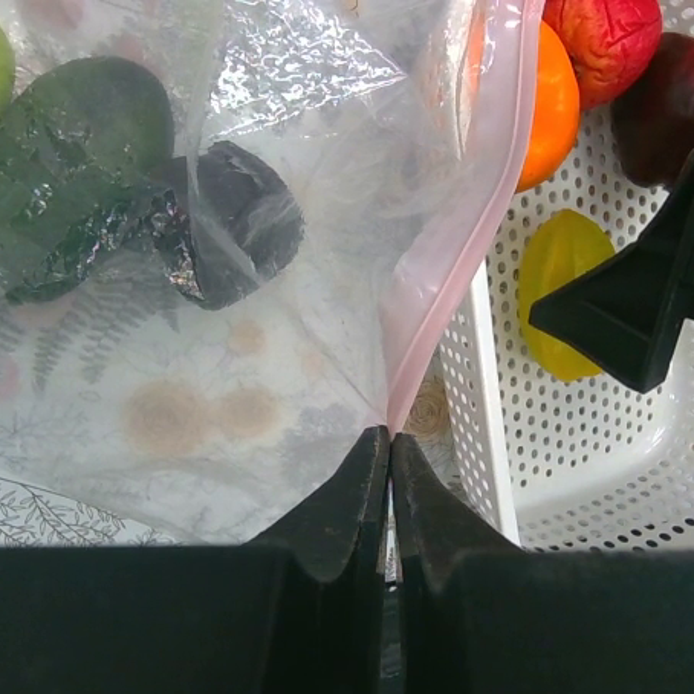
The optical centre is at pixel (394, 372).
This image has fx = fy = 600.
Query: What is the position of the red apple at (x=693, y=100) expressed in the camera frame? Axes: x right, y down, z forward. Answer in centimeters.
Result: (15.9, -14.5, 31.6)
